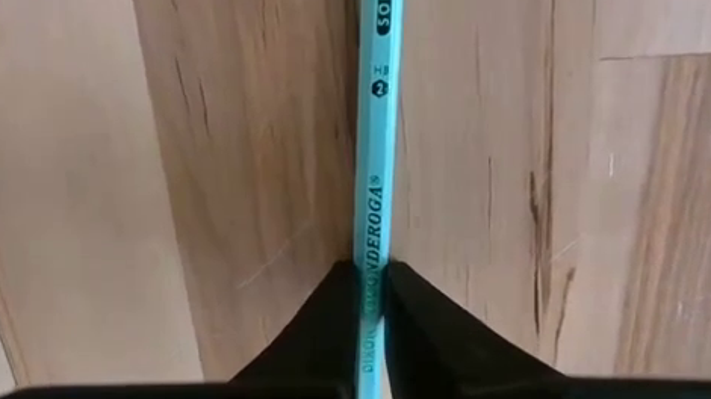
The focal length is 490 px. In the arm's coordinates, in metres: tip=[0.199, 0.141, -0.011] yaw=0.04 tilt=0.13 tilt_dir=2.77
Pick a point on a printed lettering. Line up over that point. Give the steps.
Printed lettering: pixel (368, 253)
Going straight down, the gripper lands at: (377, 270)
Error right in the image: about -0.002 m
Error up in the image: about 0.008 m
Image right, in the arm's axes = (cos(yaw), sin(yaw)) = (cos(0.04), sin(0.04)) = (0.999, 0.040)
Image up, in the arm's axes = (-sin(yaw), cos(yaw)) = (-0.040, 0.999)
Move = error right * image right + error up * image up = -0.002 * (0.999, 0.040) + 0.008 * (-0.040, 0.999) = (-0.002, 0.008) m
New position = tip + move = (0.199, 0.141) + (-0.002, 0.008) = (0.197, 0.149) m
Distance to move = sqrt((-0.002)^2 + 0.008^2) = 0.008 m
Already lined up (within 0.02 m)? 0.008 < 0.02, so yes
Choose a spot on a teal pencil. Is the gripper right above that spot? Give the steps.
Teal pencil: pixel (374, 153)
Going straight down, the gripper lands at: (377, 270)
Error right in the image: about -0.001 m
Error up in the image: about 0.030 m
Image right, in the arm's axes = (cos(yaw), sin(yaw)) = (cos(0.04), sin(0.04)) = (0.999, 0.040)
Image up, in the arm's axes = (-sin(yaw), cos(yaw)) = (-0.040, 0.999)
Move = error right * image right + error up * image up = -0.001 * (0.999, 0.040) + 0.030 * (-0.040, 0.999) = (-0.002, 0.030) m
New position = tip + move = (0.199, 0.141) + (-0.002, 0.030) = (0.197, 0.171) m
Distance to move = sqrt((-0.002)^2 + 0.030^2) = 0.030 m
Lined up (within 0.02 m)? 0.030 >= 0.02, so no
